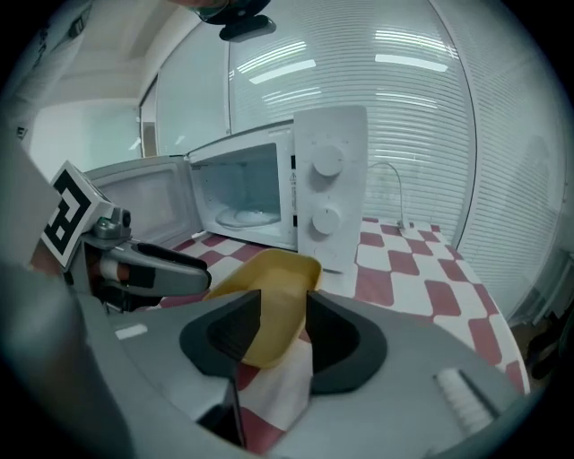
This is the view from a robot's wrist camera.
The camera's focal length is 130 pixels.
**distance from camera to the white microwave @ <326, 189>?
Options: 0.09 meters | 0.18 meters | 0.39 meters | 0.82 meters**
0.18 meters

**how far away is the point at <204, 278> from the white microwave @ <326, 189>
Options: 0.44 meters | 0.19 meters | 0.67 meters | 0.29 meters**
0.19 meters

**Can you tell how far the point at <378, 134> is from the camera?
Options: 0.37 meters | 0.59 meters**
0.37 meters

